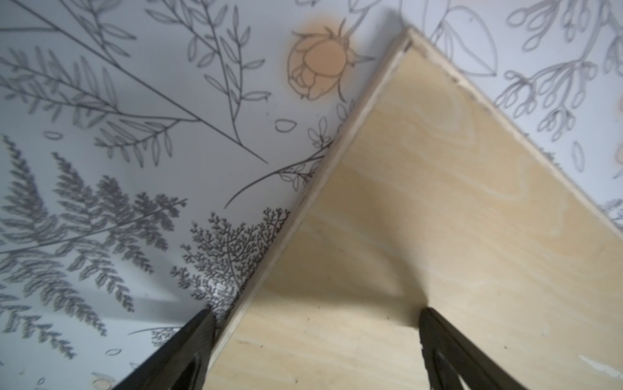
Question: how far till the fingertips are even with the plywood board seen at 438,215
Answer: roughly 1.0 centimeters

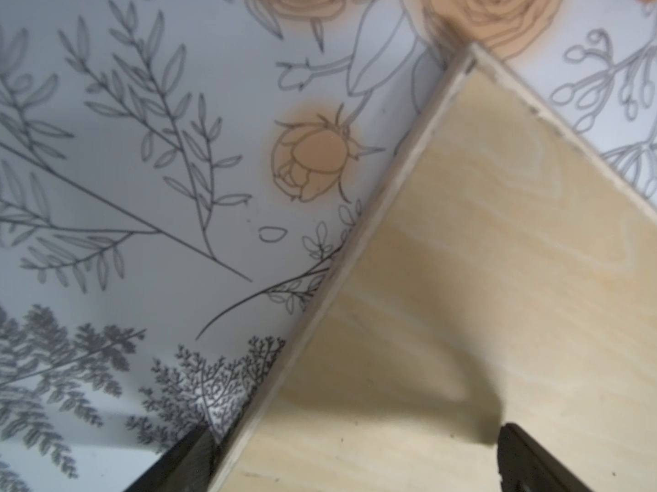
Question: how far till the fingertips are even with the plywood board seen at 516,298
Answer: roughly 1.7 centimeters

